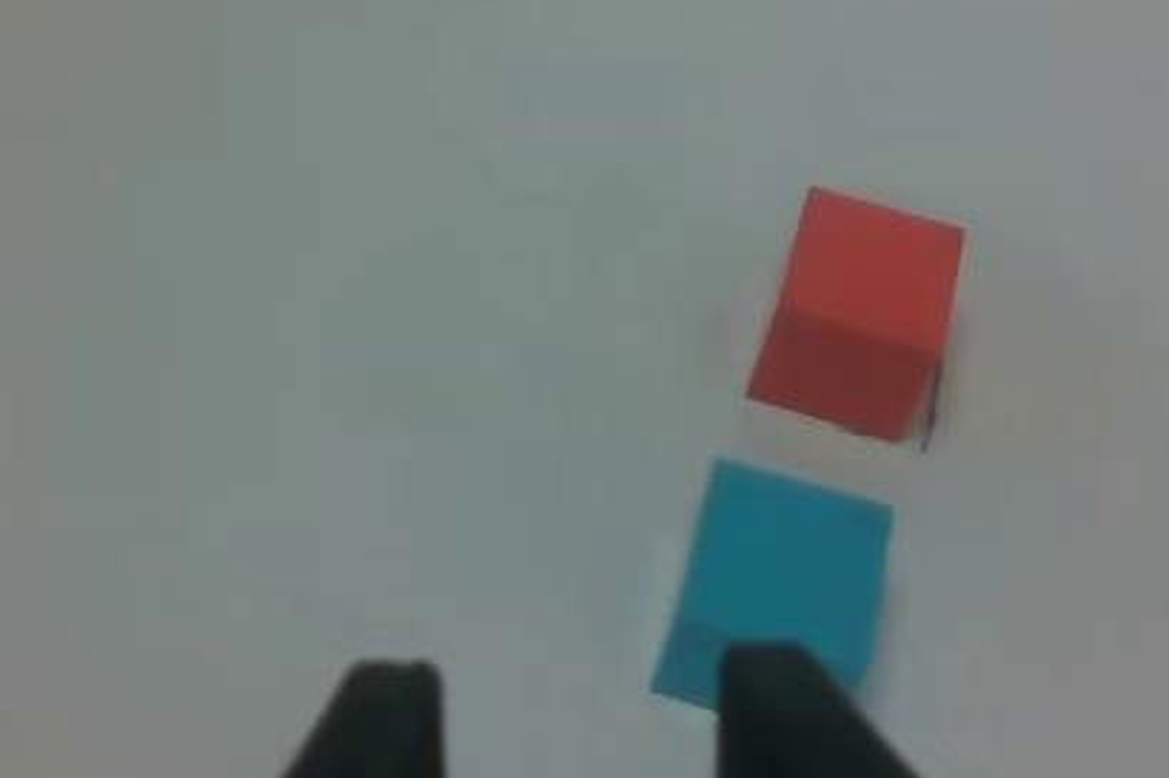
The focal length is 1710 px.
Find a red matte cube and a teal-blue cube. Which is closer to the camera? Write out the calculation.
Red matte cube: at (853, 349), depth ≈ 41.0 cm
Teal-blue cube: at (791, 554), depth ≈ 36.6 cm
Depths: 36.6 < 41.0
Answer: teal-blue cube
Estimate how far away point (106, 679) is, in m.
0.371
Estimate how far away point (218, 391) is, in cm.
42.0
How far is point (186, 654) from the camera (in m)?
0.376
